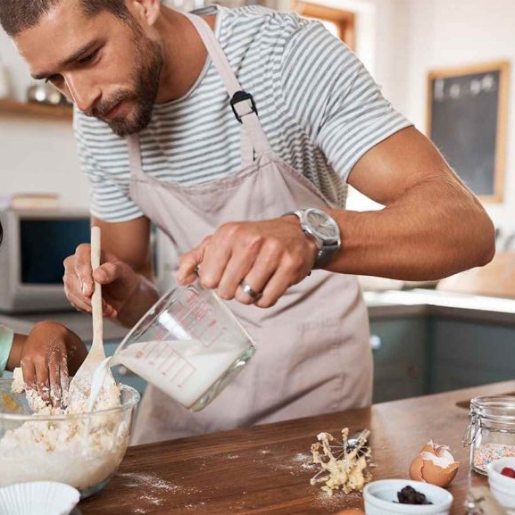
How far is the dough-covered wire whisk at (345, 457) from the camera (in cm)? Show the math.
Edge pixels: (345, 427), (345, 494)
Actual span ≈ 8.4 cm
Span in the image = 494 − 427 = 67 px
Focal length ≈ 790 px
Depth = focal length × actual span / span in the image = 790 × 8.4 / 67 = 99.0 cm
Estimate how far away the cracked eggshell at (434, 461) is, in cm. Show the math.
Edge pixels: (413, 459), (457, 474)
Actual span ≈ 5.8 cm
Span in the image = √((457 − 413)² + (474 − 459)²) = 46 px
Depth = focal length × actual span / span in the image = 790 × 5.8 / 46 = 99.6 cm
